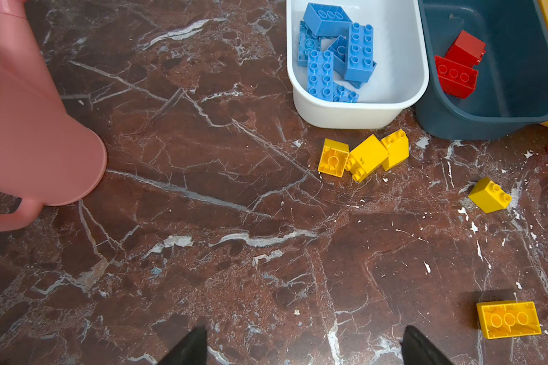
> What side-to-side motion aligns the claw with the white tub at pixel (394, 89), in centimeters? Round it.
For the fingers to line up with the white tub at pixel (394, 89), the hand should shift 13 centimeters right.
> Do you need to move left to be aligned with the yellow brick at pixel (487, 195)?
no
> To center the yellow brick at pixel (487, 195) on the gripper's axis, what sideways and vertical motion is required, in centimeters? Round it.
The sideways and vertical offset from the gripper's axis to the yellow brick at pixel (487, 195) is 23 centimeters right and 3 centimeters down.
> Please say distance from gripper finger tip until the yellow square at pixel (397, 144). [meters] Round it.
From the end effector fingertips to the yellow square at pixel (397, 144) it is 0.25 meters.
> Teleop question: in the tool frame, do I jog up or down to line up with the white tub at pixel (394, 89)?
To aim directly at the white tub at pixel (394, 89), the end effector must shift, in its own frame, up.
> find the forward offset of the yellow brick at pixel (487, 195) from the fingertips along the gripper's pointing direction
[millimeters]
To be level with the yellow brick at pixel (487, 195), the gripper must still advance 199 millimeters.
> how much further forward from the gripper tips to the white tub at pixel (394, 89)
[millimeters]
Along where the gripper points, the separation between its tips and the white tub at pixel (394, 89) is 294 millimeters.
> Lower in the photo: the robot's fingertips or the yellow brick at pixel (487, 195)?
The robot's fingertips are lower in the photo.
